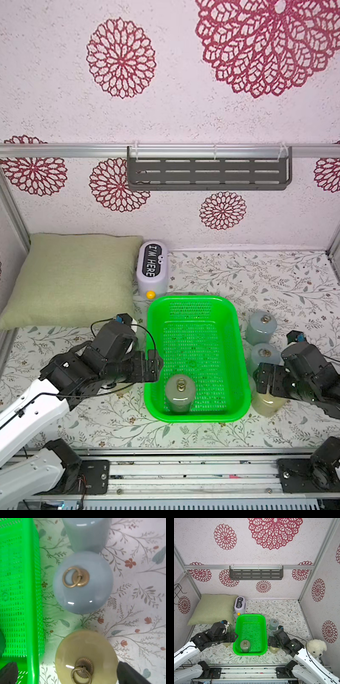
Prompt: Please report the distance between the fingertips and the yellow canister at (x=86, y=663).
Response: approx. 0.035 m

